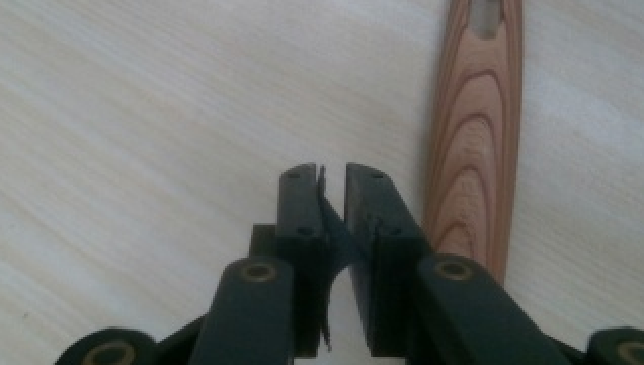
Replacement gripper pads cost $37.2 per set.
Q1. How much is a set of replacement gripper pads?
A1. A set costs $37.2.

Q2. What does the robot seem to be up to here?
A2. Possibly reaching for a wooden-handled item

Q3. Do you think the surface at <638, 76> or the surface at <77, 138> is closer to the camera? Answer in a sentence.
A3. In the comparison between the surface at <638, 76> and the surface at <77, 138>, the closer to the camera is the surface at <638, 76>.

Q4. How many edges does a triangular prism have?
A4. A triangular prism has nine edges.

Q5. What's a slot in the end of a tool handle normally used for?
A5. It's normally used to hang the tool up on a hook.

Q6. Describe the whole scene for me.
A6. A black two-finger gripper reaches in from the bottom of the view over a pale wood-grain surface. To the right of its fingertips lies a reddish-brown wooden handle with a slot near its end. The rest of the surface in view looks clear.

